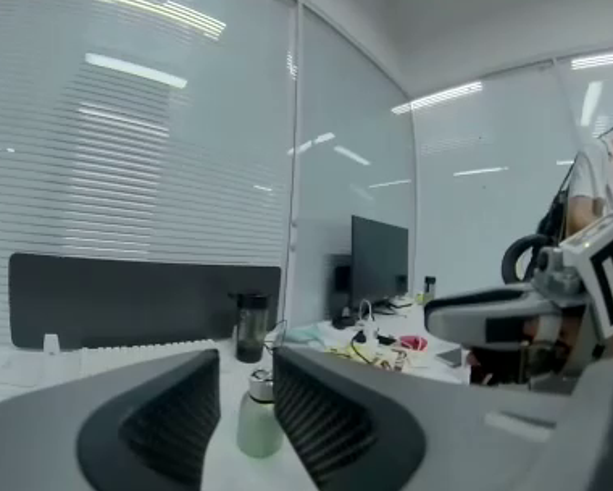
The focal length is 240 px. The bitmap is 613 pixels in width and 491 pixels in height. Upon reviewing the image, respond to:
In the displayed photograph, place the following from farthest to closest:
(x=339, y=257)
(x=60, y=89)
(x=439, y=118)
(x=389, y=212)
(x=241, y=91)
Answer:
(x=439, y=118), (x=389, y=212), (x=339, y=257), (x=241, y=91), (x=60, y=89)

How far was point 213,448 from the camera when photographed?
293mm

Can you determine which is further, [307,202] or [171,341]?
[307,202]

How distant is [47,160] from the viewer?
0.347 meters

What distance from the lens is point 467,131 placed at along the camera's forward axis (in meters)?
1.567

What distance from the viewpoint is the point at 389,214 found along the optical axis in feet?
4.925

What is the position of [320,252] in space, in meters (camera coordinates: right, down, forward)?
(0.059, 0.031, 1.039)

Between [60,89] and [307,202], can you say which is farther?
[307,202]

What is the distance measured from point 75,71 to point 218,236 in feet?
2.104

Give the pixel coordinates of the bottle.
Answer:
(260, 417)

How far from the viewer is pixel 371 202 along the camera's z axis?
1.344 m

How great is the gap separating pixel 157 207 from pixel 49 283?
0.336 m

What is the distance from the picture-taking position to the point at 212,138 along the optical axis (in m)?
0.673

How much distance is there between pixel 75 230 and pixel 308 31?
1347mm

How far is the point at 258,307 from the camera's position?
0.599 meters

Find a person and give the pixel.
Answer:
(596,178)

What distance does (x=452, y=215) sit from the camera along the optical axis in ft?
5.416

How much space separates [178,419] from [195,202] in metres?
0.666

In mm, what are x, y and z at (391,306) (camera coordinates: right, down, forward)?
(465, 327, 1323)
